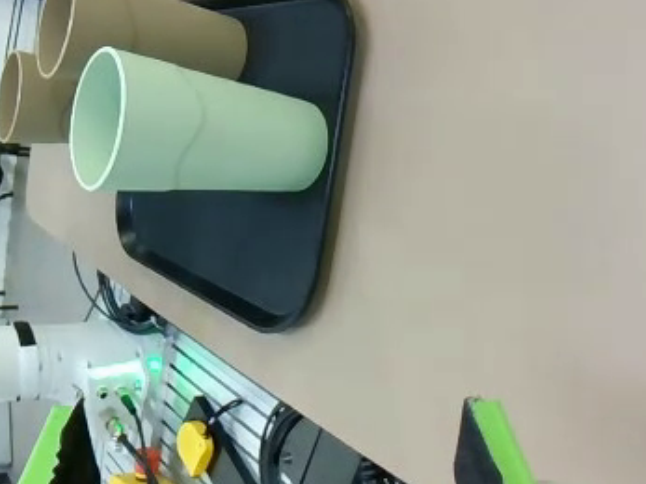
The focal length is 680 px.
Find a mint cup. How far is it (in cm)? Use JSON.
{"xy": [157, 125], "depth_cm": 37.7}
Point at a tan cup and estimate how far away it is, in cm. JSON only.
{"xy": [92, 12], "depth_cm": 45.9}
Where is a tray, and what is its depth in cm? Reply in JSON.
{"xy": [244, 250], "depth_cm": 54.5}
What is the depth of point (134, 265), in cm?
71.0
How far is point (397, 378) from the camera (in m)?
0.405
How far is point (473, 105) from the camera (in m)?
0.364
